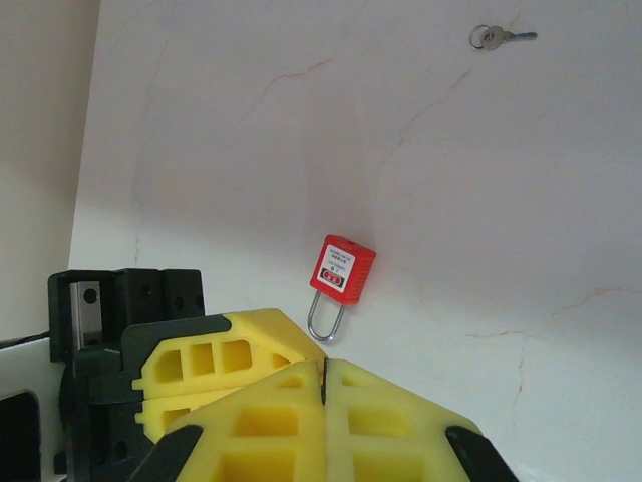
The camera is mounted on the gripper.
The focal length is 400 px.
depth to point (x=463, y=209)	10.8 in
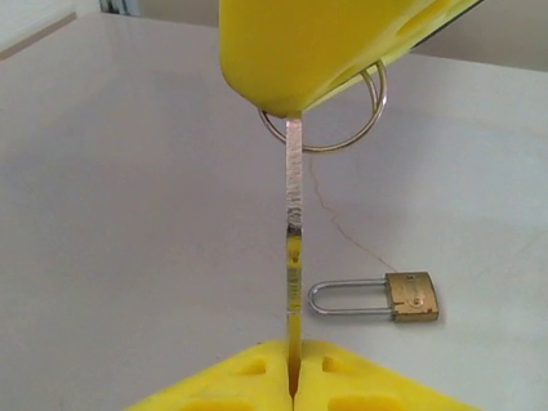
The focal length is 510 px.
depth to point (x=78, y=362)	11.1 in
